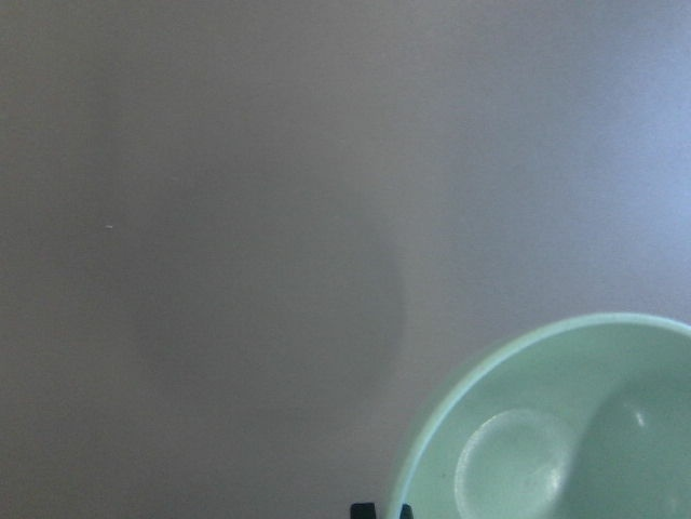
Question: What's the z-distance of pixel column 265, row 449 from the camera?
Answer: Roughly 23.7 centimeters.

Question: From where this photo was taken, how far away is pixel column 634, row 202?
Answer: Roughly 30.5 centimeters.

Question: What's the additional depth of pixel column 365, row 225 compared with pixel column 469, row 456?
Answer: Roughly 6.0 centimeters.

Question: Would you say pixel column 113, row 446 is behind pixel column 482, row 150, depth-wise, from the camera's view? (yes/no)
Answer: No.

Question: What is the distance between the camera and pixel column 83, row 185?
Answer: Roughly 22.1 centimeters.

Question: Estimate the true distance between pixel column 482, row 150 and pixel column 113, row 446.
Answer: Roughly 23.3 centimeters.

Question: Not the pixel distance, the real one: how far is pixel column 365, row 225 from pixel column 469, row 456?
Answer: Roughly 11.8 centimeters.

